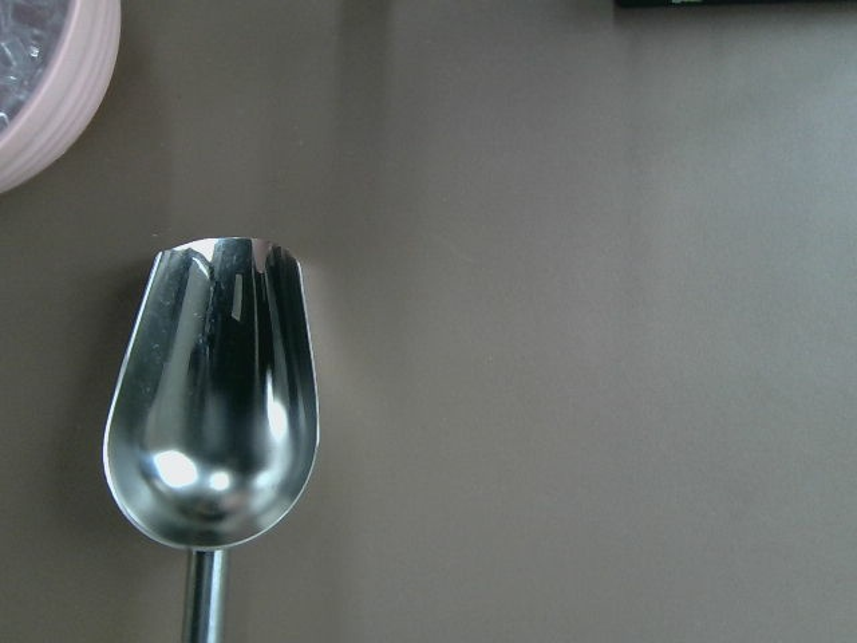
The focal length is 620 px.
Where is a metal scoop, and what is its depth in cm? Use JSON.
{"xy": [214, 402], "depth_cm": 29.0}
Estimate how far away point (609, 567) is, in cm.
32.0
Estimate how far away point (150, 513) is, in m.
0.281
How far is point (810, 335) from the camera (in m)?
0.319
